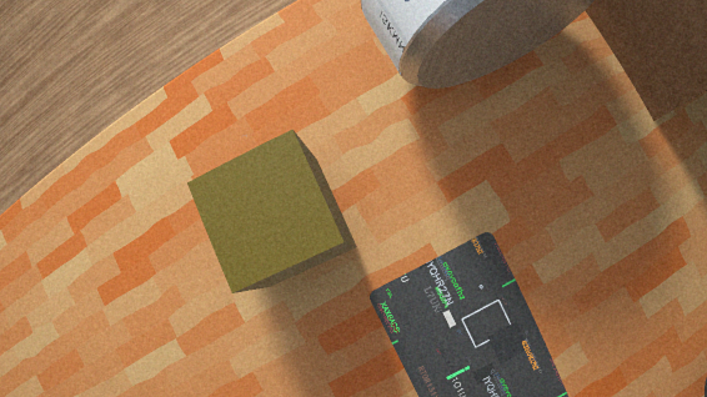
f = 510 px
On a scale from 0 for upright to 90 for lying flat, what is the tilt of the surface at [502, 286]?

~90°

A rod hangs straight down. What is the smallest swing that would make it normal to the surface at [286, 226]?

~0°

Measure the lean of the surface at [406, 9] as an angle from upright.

~33°

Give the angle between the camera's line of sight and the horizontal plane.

~81°

